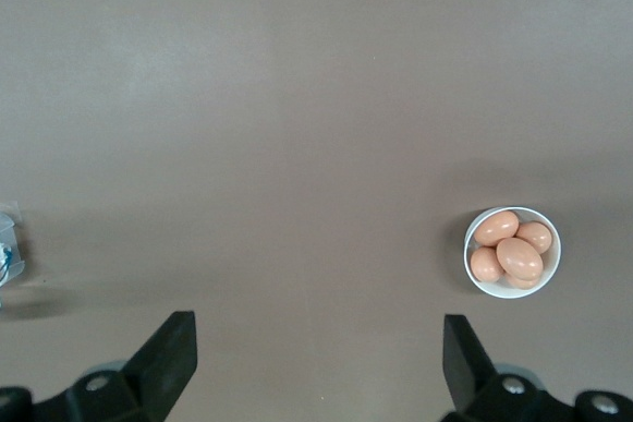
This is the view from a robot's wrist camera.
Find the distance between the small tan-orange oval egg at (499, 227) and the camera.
51.7 centimetres
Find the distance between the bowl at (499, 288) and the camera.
52.7 centimetres
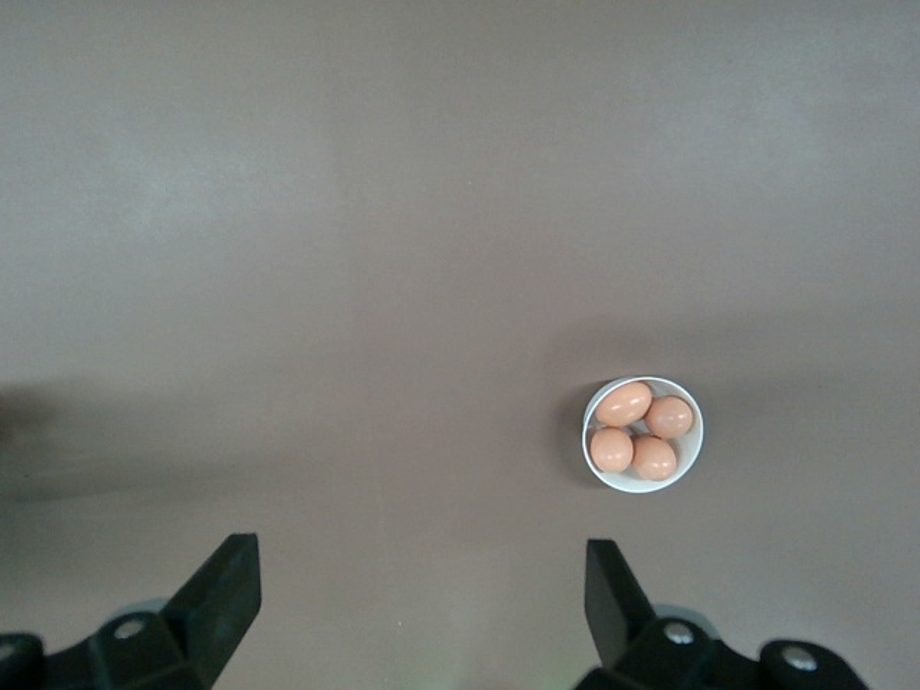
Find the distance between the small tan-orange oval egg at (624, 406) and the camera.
53.8 centimetres
